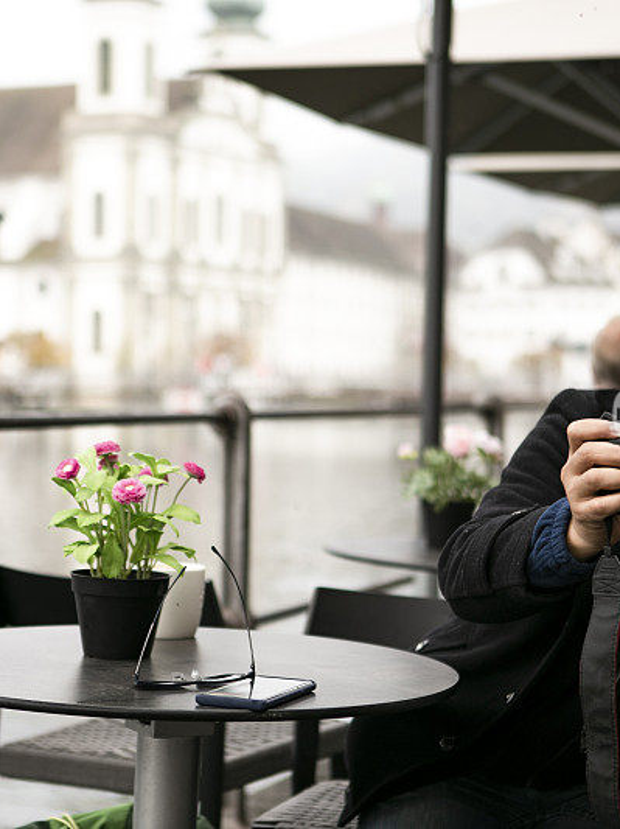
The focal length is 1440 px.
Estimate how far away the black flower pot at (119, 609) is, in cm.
156.8
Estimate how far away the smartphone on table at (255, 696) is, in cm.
140.3
